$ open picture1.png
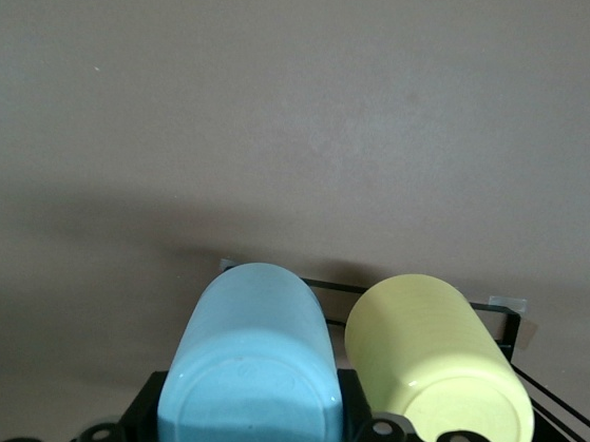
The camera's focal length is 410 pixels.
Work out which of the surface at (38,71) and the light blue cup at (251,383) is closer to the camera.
the light blue cup at (251,383)
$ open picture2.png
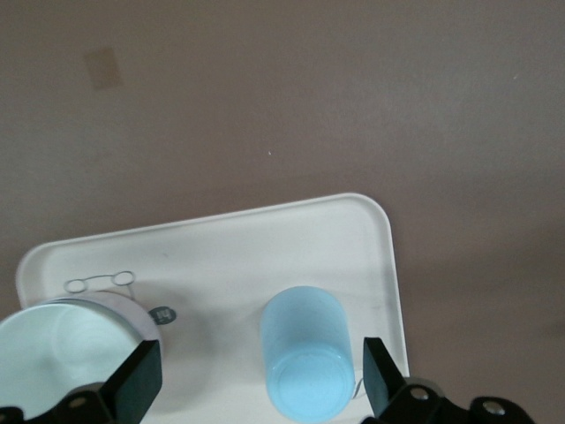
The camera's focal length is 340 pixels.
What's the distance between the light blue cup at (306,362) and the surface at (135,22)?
27.8 cm
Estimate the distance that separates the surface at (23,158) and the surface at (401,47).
31.6 cm
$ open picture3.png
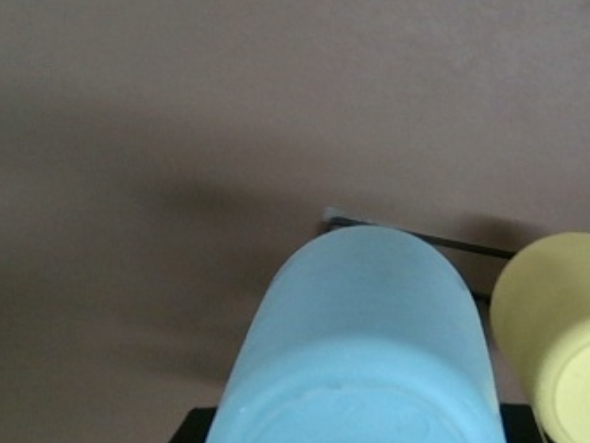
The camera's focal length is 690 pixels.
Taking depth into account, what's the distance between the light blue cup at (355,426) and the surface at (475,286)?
27.2 cm
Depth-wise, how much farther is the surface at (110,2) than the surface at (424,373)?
23.5 cm
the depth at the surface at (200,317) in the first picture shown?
16.1 cm
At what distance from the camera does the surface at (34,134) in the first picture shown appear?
27.8 cm
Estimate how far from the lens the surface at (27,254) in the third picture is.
39.7 cm
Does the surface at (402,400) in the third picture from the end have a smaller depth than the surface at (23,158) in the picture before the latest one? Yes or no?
yes
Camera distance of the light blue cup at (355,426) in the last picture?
13.0 cm
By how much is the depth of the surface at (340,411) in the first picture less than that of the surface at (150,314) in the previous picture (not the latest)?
16.1 cm
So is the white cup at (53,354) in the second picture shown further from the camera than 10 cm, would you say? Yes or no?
yes
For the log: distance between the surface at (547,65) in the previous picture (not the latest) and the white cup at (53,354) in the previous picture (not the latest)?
46.3 cm
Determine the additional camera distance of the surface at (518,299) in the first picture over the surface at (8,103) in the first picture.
4.9 cm
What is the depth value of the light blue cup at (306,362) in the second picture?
20.8 cm
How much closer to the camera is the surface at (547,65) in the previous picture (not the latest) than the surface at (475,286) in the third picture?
11.2 cm
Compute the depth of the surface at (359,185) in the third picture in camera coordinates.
37.9 cm
